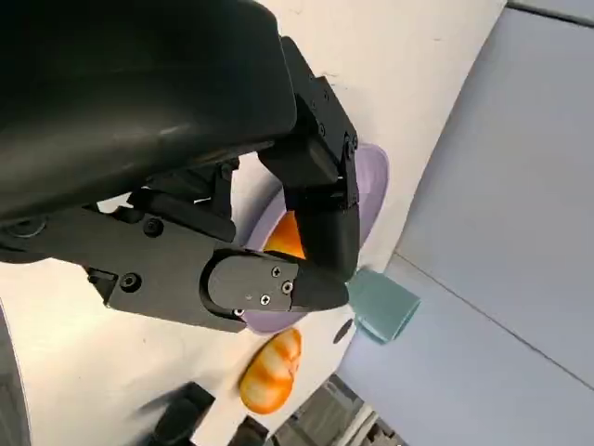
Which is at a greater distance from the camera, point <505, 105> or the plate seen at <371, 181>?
Point <505, 105> is the more distant one.
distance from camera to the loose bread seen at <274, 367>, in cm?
41.2 centimetres, roughly.
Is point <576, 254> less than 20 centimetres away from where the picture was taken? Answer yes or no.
no
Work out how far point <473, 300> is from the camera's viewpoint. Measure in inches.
Estimated at 22.6 inches.
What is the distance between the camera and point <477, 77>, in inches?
Roughly 19.2 inches from the viewpoint.
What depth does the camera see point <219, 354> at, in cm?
It's about 34.9 centimetres away.
